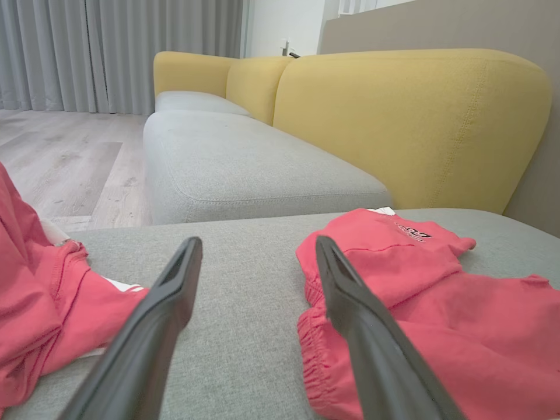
Between the yellow backrest near <408, 116> and pixel <493, 247>, what's closest to the camera?
pixel <493, 247>
In terms of distance from the camera, does pixel <256, 267> exceed pixel <551, 52>? Reply YES or NO.
NO
Give me the depth of pixel <250, 112>.
approx. 1.917m
For this image, determine the depth of pixel <239, 70>.
approx. 2.172m
Depth of pixel <42, 20> from the viewer?
approx. 2.496m
I'm checking: pixel <539, 76> further than 2m from the camera? Reply YES or NO.
NO
